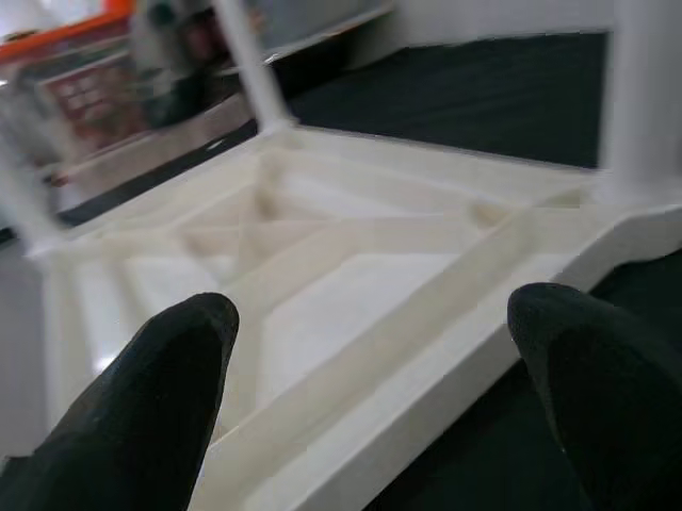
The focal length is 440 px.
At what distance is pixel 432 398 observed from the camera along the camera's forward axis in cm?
18.9

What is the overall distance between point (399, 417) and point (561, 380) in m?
0.11

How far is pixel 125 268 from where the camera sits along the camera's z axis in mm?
436

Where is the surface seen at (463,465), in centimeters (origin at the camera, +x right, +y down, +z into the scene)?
(5.1, 9.1, 18.6)

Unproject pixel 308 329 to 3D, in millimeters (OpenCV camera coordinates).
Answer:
(-23, 48, 279)

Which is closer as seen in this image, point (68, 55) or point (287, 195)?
point (287, 195)

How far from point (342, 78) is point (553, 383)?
0.93 m

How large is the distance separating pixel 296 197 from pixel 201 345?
372mm

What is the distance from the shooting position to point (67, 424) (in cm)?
5.9

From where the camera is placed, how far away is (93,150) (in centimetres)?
104.4

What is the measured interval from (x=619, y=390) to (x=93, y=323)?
0.37 metres

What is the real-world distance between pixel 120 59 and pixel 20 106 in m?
0.26

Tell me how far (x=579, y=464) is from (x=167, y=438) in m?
0.07

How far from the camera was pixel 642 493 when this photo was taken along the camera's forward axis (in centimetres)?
6.6

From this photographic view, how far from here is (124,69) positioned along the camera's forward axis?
101.8cm

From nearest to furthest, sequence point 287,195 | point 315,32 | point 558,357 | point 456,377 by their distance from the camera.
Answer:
1. point 558,357
2. point 456,377
3. point 287,195
4. point 315,32

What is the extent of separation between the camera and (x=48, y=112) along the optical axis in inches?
39.06

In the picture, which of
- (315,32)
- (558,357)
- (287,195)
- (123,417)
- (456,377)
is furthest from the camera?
(315,32)

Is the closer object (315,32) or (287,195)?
(287,195)

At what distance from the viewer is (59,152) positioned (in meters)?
1.05

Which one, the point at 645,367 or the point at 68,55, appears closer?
the point at 645,367

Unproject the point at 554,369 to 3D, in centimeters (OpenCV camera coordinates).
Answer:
(4.2, 2.3, 8.6)

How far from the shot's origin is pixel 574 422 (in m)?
0.08
